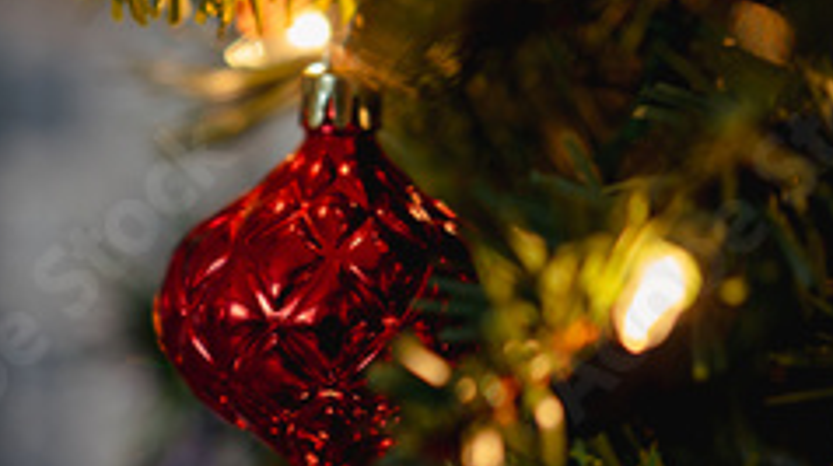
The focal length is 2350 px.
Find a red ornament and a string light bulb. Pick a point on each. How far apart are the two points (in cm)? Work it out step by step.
Red ornament: at (309, 292), depth ~ 48.1 cm
String light bulb: at (656, 296), depth ~ 46.4 cm
Gap in the image plane ~ 6.7 cm
Depth gap = 48.1 - 46.4 = 1.7 cm
Distance = sqrt(gap in the image plane**2 + depth gap**2) = sqrt(6.7**2 + 1.7**2) = 6.9 cm
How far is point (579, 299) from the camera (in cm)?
45.7
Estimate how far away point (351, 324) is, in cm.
48.1
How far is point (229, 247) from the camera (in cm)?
48.7
